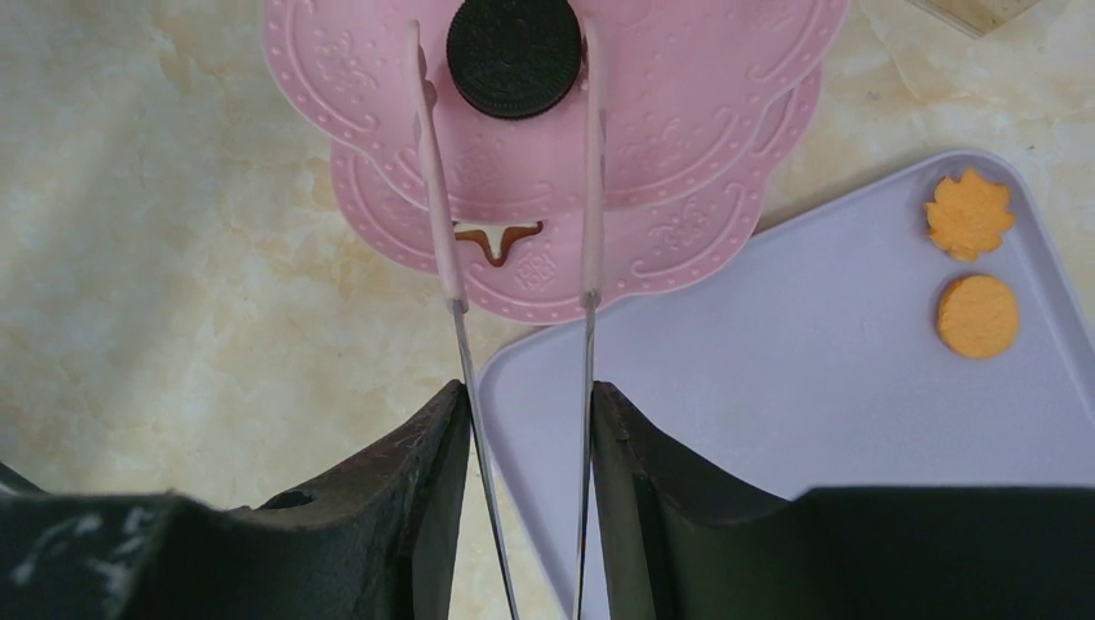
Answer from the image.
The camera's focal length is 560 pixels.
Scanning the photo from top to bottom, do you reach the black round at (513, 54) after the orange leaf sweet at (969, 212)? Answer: no
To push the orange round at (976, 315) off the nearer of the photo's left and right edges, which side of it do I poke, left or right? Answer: left
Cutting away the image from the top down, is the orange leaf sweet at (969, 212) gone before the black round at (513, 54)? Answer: no
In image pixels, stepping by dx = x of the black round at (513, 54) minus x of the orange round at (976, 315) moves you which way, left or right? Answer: left
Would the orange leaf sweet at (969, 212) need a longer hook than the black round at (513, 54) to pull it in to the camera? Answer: yes
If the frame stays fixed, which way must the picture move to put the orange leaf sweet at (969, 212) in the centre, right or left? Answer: left
